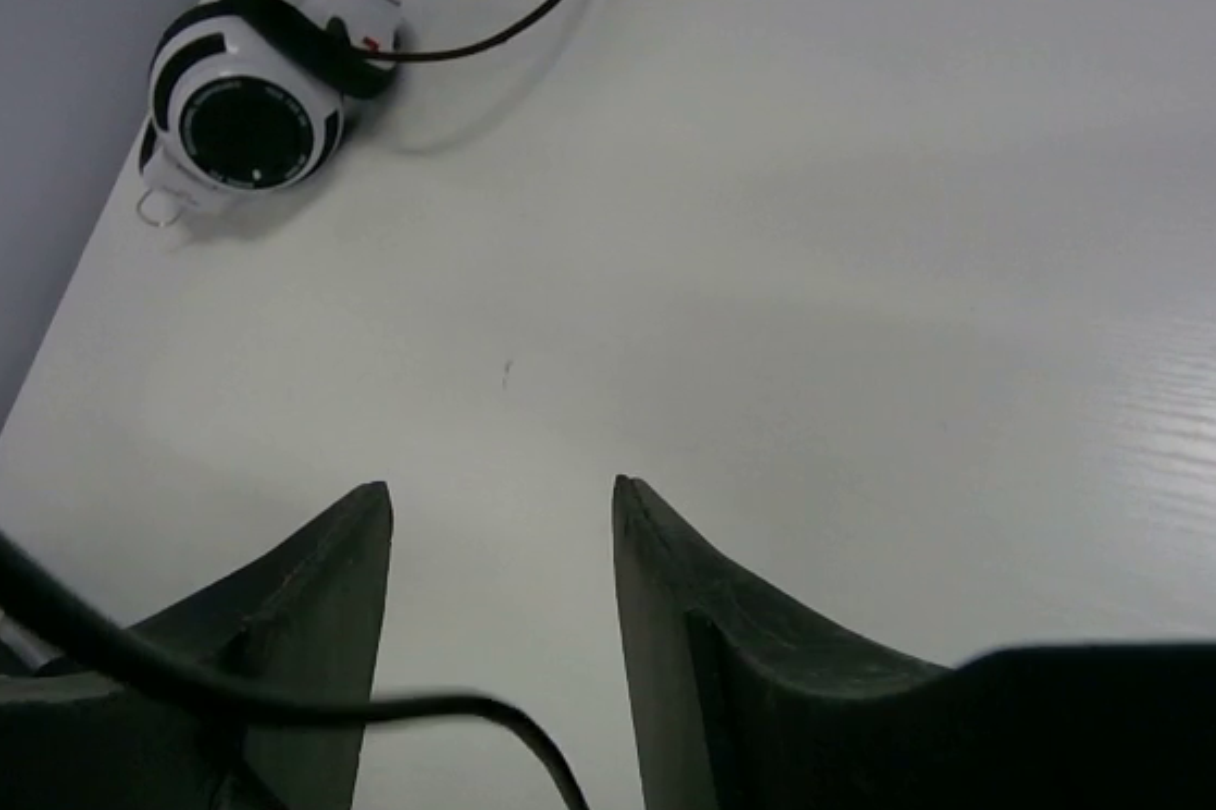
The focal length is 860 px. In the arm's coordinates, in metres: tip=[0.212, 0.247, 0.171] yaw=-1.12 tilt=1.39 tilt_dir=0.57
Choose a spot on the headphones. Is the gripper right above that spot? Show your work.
Headphones: at (262, 81)
Going straight down, the gripper lands at: (796, 640)
Offset right in the picture: about -0.192 m
Offset up in the picture: about 0.276 m
Picture right, in the arm's axes = (cos(yaw), sin(yaw)) = (cos(-1.12), sin(-1.12)) = (0.436, -0.900)
Picture up, in the arm's axes = (-sin(yaw), cos(yaw)) = (0.900, 0.436)
Move = offset right * picture right + offset up * picture up = -0.192 * (0.436, -0.900) + 0.276 * (0.900, 0.436) = (0.165, 0.293) m
Goal = tip + move = (0.212, 0.247) + (0.165, 0.293) = (0.377, 0.540) m
Length of the move = sqrt(0.165^2 + 0.293^2) = 0.336 m
Lined up (within 0.02 m)? 0.336 >= 0.02, so no
